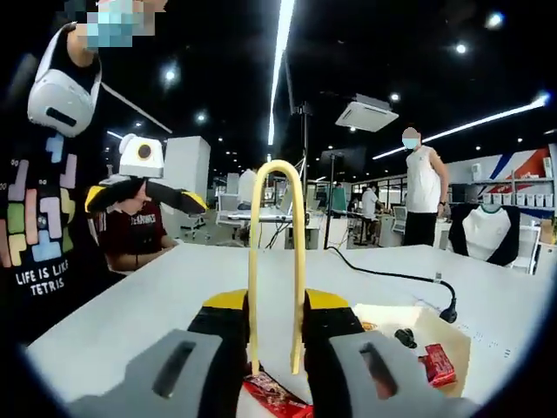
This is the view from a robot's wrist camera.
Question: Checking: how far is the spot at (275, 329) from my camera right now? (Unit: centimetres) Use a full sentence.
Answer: Along the camera's viewing axis, the spot at (275, 329) is 21.5cm out.

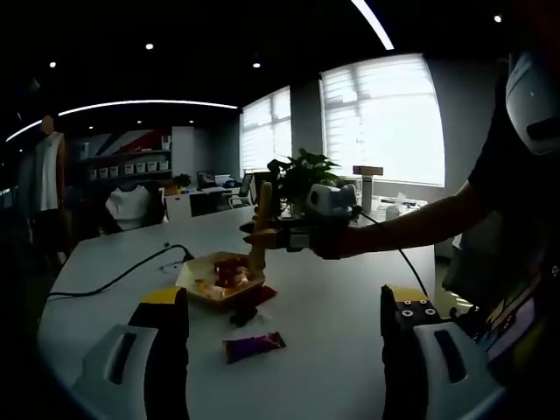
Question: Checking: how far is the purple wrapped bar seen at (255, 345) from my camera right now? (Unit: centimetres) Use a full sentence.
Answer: Along the camera's viewing axis, the purple wrapped bar seen at (255, 345) is 20.2cm out.

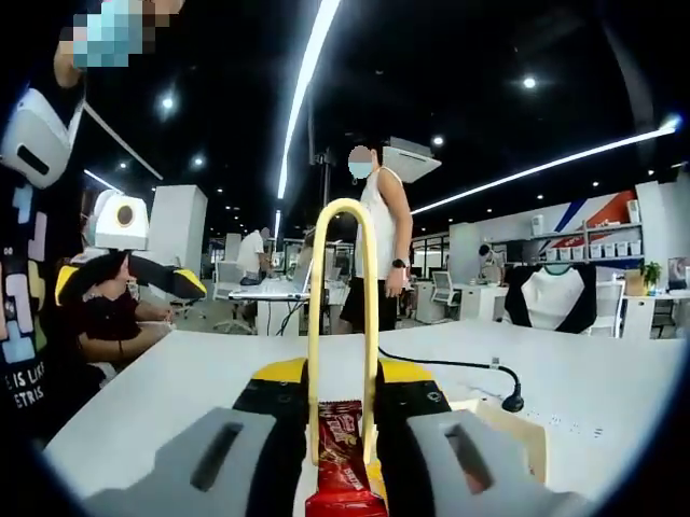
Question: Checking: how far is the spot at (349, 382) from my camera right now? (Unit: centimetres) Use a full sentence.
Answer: Along the camera's viewing axis, the spot at (349, 382) is 36.2cm out.

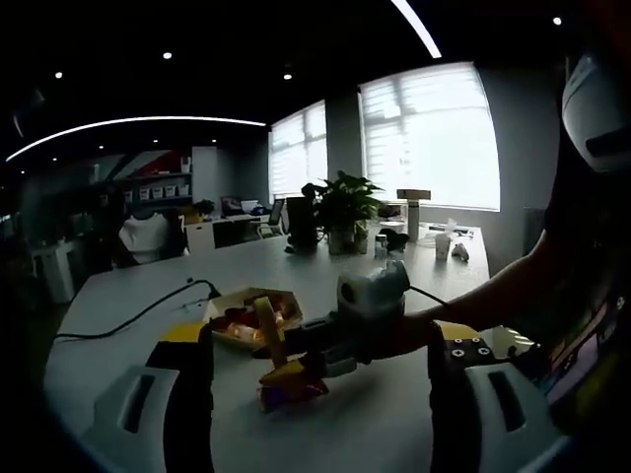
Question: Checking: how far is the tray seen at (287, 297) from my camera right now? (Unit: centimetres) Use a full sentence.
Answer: Along the camera's viewing axis, the tray seen at (287, 297) is 45.0cm out.

